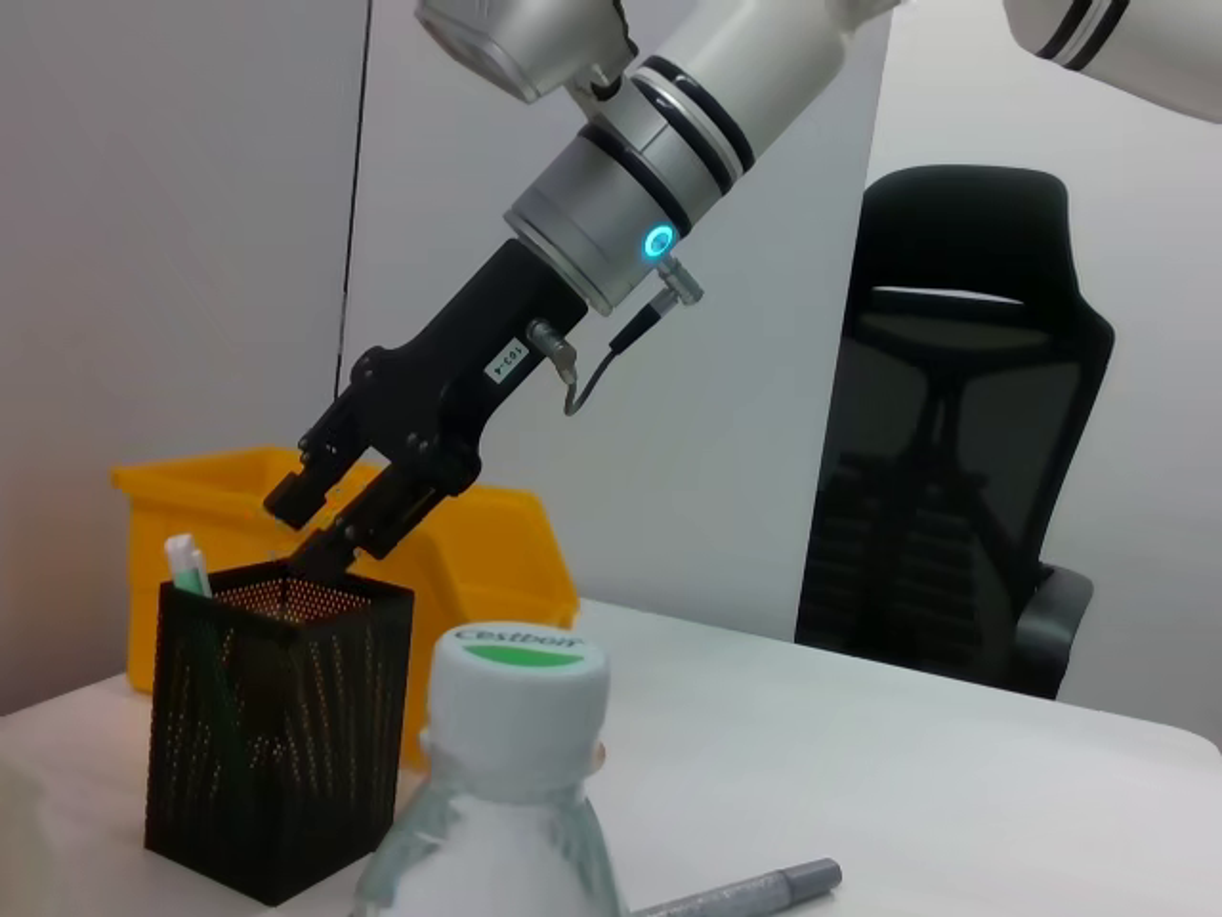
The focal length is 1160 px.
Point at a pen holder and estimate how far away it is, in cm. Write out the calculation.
Position in the image: (277, 747)
Edge pixels: (152, 725), (400, 741)
Apparent span = sqrt((400 - 152)^2 + (741 - 725)^2) = 249 px
Actual span ≈ 9.6 cm
Distance = focal length * actual span / apparent span = 1160 * 9.6 / 249 = 44.7 cm
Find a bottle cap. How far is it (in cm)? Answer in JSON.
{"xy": [512, 669], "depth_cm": 19.2}
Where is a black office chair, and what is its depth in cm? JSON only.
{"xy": [955, 423], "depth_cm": 175.9}
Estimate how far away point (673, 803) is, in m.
0.57
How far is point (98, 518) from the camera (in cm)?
71.0
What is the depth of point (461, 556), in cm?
68.5
